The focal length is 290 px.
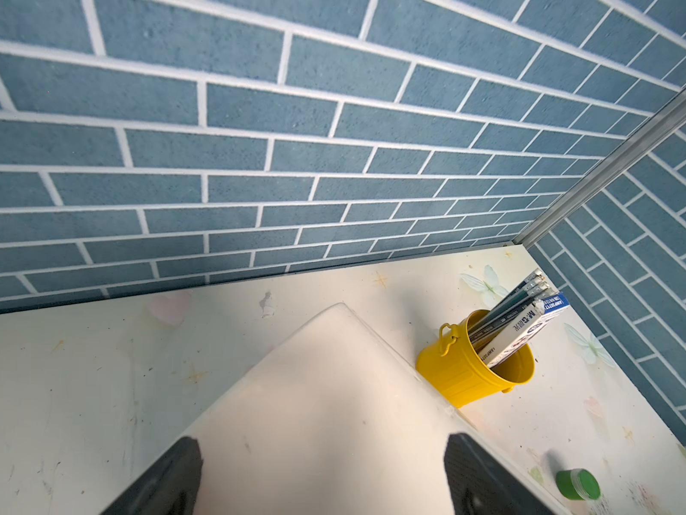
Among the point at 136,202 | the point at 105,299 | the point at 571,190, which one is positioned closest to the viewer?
the point at 136,202

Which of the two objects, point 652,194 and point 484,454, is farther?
point 652,194

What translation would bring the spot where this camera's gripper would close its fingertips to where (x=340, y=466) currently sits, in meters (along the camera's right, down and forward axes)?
(0.006, 0.021, 0.018)

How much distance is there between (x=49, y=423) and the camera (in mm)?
255

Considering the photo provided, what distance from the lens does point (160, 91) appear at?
21.8 centimetres

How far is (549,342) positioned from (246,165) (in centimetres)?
63.4

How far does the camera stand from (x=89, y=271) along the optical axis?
12.34 inches

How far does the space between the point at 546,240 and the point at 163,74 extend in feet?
2.798

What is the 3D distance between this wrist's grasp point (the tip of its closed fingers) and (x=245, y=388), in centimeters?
4.1

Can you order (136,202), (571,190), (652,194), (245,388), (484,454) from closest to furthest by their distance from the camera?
1. (484,454)
2. (245,388)
3. (136,202)
4. (652,194)
5. (571,190)

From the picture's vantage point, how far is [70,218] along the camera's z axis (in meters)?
0.260

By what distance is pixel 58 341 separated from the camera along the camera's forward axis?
0.969 feet

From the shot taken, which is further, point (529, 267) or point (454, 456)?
point (529, 267)

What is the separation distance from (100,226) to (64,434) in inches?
7.69

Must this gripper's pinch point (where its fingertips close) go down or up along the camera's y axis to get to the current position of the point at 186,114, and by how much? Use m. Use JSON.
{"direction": "up", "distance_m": 0.167}

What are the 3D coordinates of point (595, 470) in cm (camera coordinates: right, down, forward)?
(39.0, 30.8, 45.5)

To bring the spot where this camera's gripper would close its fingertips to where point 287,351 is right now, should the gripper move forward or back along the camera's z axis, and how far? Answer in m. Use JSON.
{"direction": "forward", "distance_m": 0.040}

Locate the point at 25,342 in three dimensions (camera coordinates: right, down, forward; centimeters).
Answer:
(-34.7, 8.6, 28.5)

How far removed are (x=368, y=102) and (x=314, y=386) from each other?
10.49 inches

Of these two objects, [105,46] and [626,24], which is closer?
[105,46]

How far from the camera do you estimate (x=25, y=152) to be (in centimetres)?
20.8

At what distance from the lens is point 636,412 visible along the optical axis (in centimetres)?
56.5

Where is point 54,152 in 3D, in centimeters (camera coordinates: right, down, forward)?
(-22.9, -7.8, 21.7)

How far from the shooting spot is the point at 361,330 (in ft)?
0.535

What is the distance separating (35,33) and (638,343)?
3.182ft

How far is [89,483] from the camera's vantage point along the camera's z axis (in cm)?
24.1

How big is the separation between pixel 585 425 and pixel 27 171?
0.793 metres
